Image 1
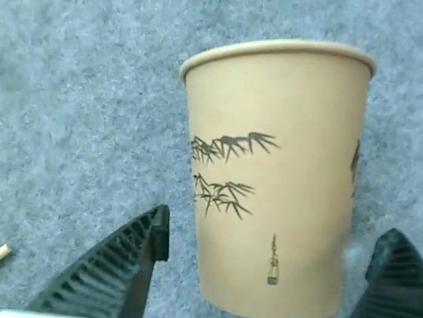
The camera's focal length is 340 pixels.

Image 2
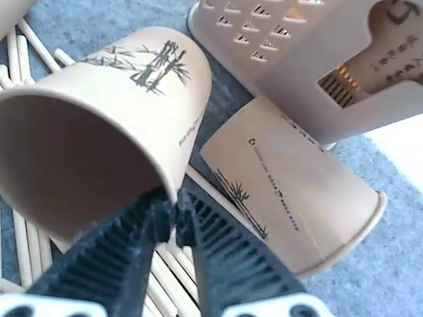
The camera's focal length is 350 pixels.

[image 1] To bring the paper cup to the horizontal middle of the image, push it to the left.
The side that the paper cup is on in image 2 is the right.
